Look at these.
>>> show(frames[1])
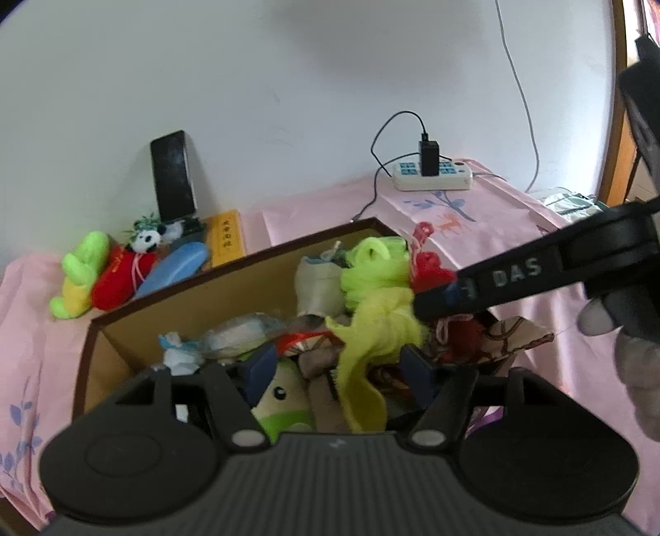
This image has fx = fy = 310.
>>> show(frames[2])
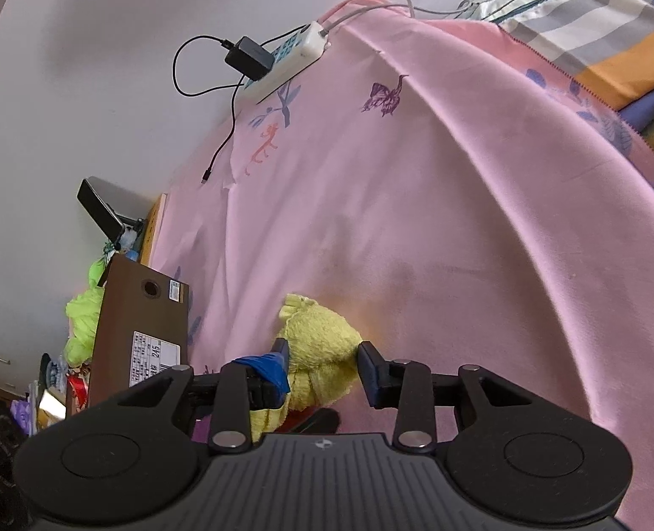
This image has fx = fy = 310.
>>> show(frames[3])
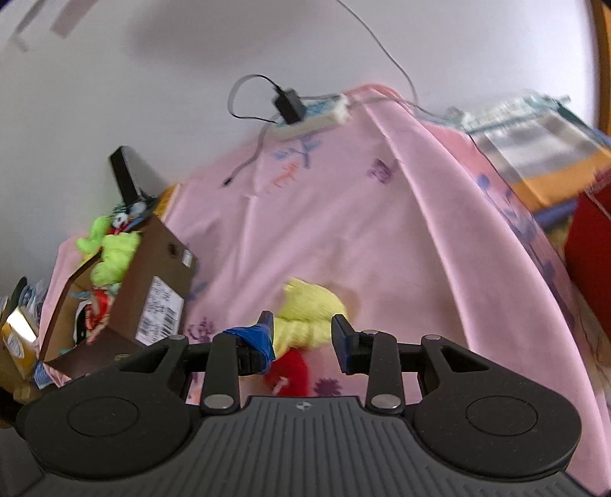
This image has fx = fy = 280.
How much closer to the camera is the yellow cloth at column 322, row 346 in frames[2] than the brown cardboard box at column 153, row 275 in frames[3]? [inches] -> 7.8
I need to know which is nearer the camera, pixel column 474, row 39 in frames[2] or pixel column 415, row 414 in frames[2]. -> pixel column 415, row 414 in frames[2]
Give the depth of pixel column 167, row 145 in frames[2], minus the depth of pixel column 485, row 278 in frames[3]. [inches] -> 13.9
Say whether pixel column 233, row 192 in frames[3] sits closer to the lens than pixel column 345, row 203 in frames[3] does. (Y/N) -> N
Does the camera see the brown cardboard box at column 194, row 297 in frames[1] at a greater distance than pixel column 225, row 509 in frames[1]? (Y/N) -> Y
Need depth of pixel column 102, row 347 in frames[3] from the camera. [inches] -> 10.3
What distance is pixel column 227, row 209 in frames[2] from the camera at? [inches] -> 14.6
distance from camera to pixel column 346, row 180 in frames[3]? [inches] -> 15.2
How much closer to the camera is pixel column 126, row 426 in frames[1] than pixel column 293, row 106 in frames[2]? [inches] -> 12.2
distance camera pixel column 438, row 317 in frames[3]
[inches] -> 8.2
